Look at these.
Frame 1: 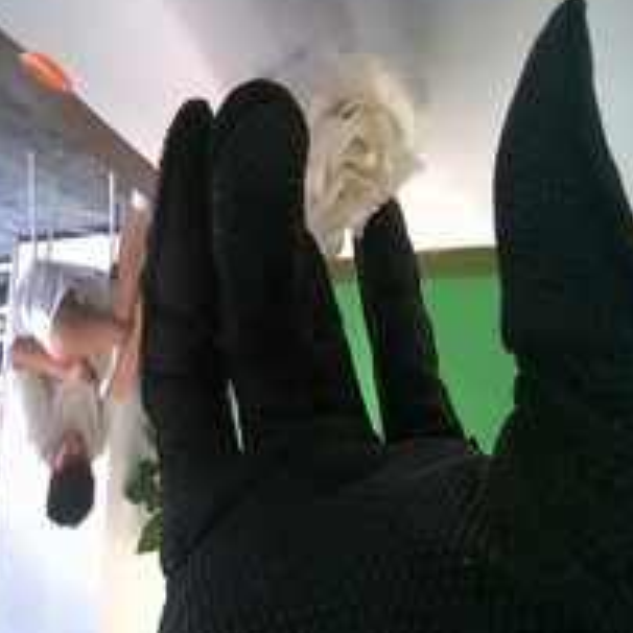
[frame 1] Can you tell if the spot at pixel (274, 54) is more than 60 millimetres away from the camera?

yes

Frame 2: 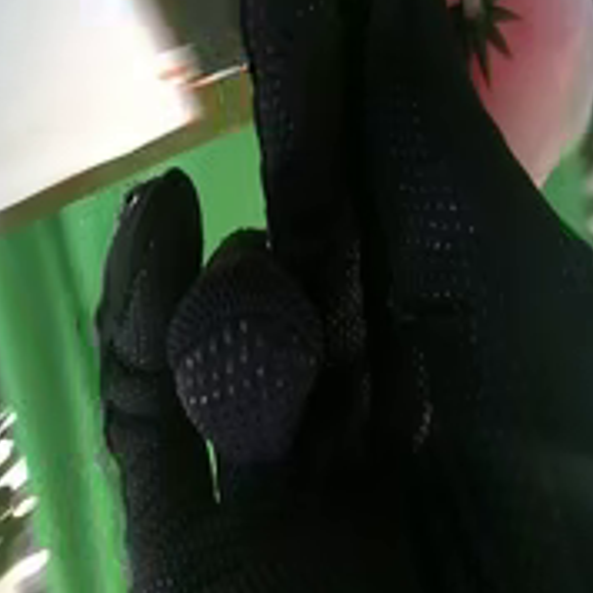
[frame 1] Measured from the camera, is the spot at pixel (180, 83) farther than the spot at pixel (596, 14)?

yes

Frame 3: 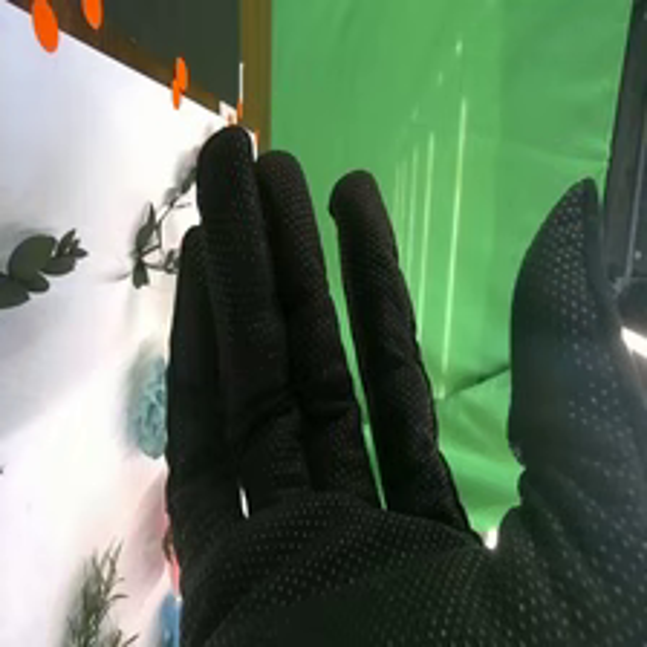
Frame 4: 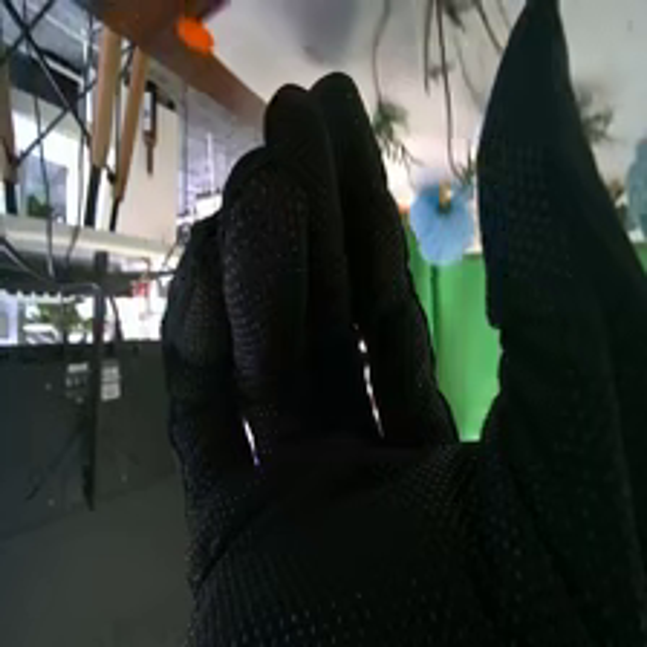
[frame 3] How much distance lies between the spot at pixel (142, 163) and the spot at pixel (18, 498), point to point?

The Euclidean distance from the spot at pixel (142, 163) to the spot at pixel (18, 498) measures 137 millimetres.

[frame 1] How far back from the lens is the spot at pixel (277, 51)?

The depth of the spot at pixel (277, 51) is 135 millimetres.

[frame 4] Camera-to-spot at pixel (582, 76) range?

From where the picture was taken, the spot at pixel (582, 76) is about 139 millimetres away.

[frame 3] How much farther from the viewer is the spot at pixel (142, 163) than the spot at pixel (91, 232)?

Depth-wise, the spot at pixel (142, 163) exceeds the spot at pixel (91, 232) by 39 millimetres.

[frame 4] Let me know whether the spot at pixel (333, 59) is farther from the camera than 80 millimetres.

yes

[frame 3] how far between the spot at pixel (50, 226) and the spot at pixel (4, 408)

In the real scene, the spot at pixel (50, 226) and the spot at pixel (4, 408) are separated by 54 millimetres, point to point.

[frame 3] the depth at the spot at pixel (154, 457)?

In camera coordinates, the spot at pixel (154, 457) has a depth of 257 millimetres.

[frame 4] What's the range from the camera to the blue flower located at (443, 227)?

The camera sees the blue flower located at (443, 227) at a depth of 232 millimetres.

